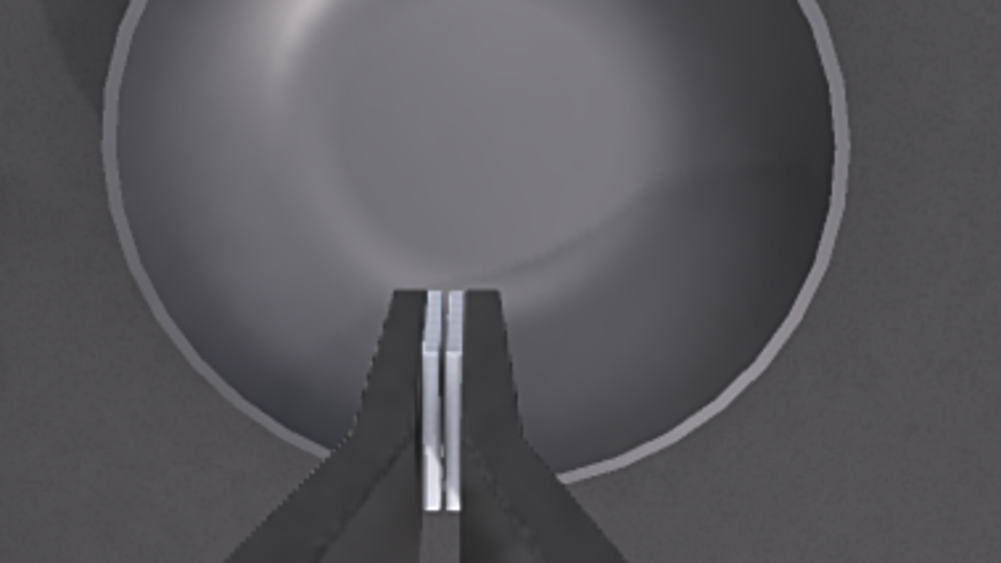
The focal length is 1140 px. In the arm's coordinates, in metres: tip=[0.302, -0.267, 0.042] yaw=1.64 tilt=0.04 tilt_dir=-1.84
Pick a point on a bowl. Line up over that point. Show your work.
Bowl: at (479, 120)
Where the gripper would land: (487, 61)
Error right in the image: about -0.002 m
Error up in the image: about -0.015 m
Image right, in the arm's axes = (cos(yaw), sin(yaw)) = (cos(1.64), sin(1.64)) = (-0.069, 0.998)
Image up, in the arm's axes = (-sin(yaw), cos(yaw)) = (-0.998, -0.069)
Move = error right * image right + error up * image up = -0.002 * (-0.069, 0.998) + (-0.015) * (-0.998, -0.069) = (0.015, -0.001) m
New position = tip + move = (0.302, -0.267) + (0.015, -0.001) = (0.317, -0.268) m
Length of the move = sqrt(0.015^2 + (-0.001)^2) = 0.015 m
Lined up before moving (within 0.02 m)? 0.015 < 0.02, so yes
